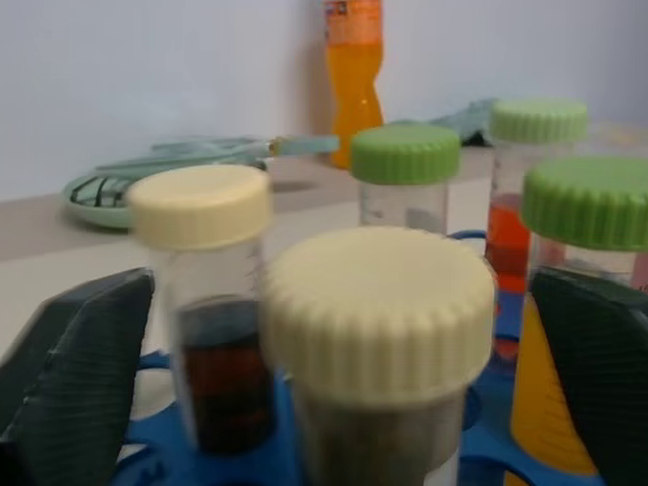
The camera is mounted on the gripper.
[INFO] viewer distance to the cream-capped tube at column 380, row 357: 66 mm.
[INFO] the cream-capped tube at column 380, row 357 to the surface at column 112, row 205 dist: 430 mm.
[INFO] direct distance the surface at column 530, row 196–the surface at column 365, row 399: 69 mm.
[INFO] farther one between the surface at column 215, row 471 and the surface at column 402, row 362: The surface at column 215, row 471.
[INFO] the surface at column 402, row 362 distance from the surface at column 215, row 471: 94 mm.
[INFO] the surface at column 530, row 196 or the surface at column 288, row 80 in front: The surface at column 530, row 196.
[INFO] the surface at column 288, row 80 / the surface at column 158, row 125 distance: 159 mm.
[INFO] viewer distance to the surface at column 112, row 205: 447 mm.
